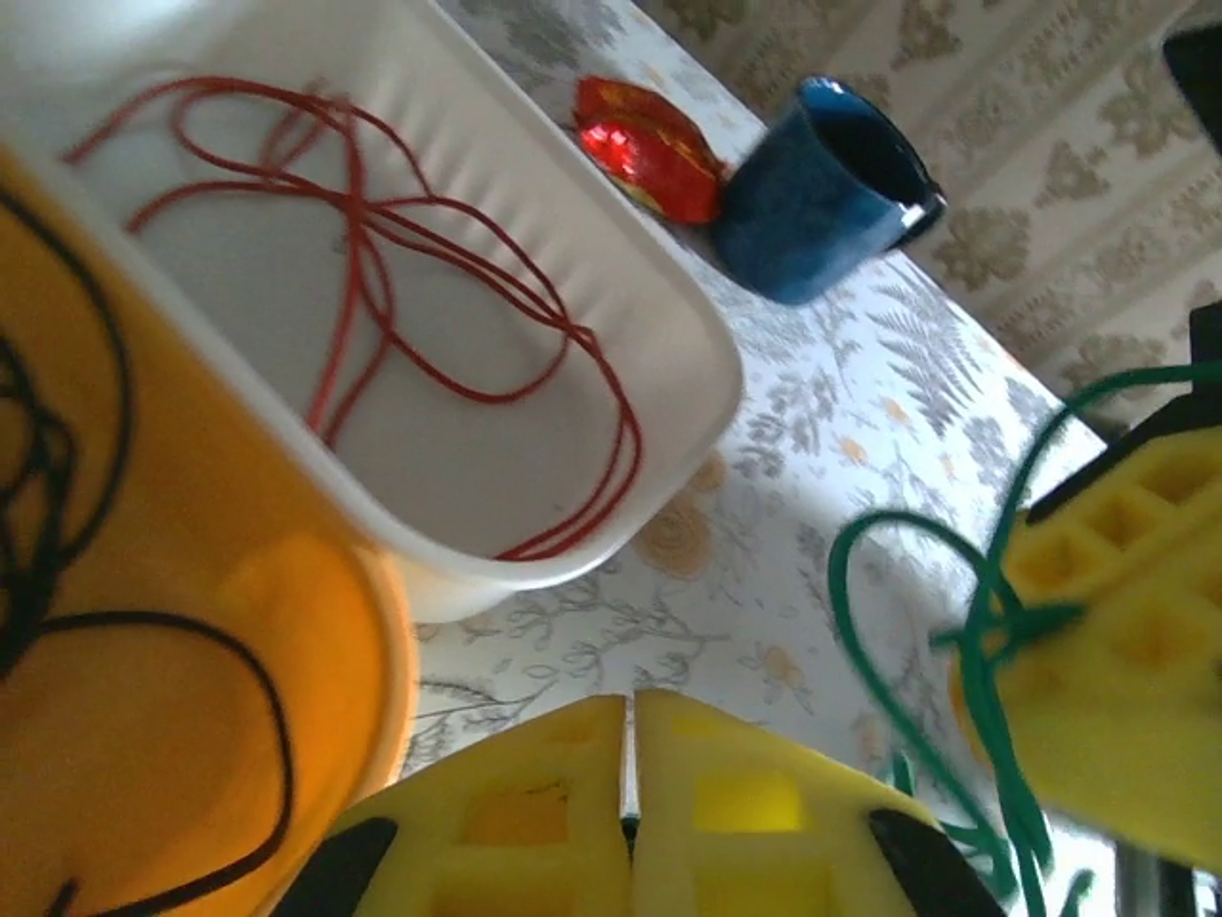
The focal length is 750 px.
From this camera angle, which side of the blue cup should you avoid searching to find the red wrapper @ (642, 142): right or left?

right

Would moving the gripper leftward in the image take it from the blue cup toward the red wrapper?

yes

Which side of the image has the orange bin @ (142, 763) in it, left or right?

left

